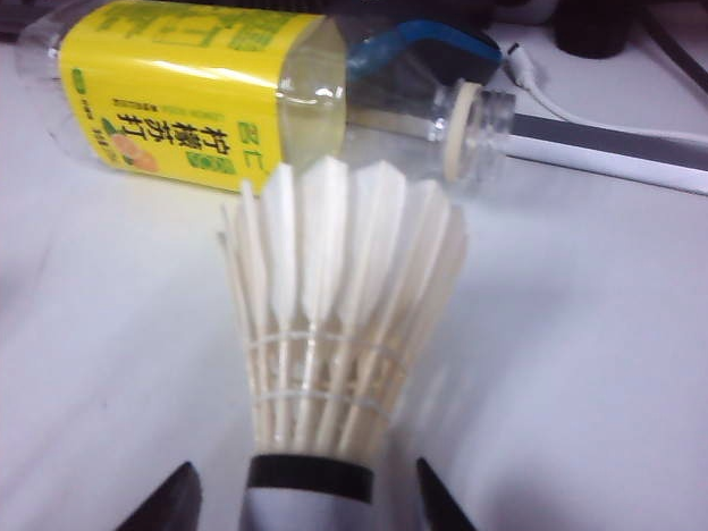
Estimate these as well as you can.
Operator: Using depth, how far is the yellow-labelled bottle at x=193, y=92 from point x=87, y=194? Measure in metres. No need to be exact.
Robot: 0.08 metres
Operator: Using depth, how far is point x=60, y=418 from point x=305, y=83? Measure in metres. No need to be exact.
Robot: 0.12 metres
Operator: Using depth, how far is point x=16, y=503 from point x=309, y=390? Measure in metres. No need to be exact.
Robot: 0.09 metres
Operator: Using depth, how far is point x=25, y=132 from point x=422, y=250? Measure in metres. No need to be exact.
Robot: 0.23 metres
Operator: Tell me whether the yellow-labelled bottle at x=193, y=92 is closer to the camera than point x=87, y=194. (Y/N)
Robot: Y
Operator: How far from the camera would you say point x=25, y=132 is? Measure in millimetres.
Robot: 245 millimetres
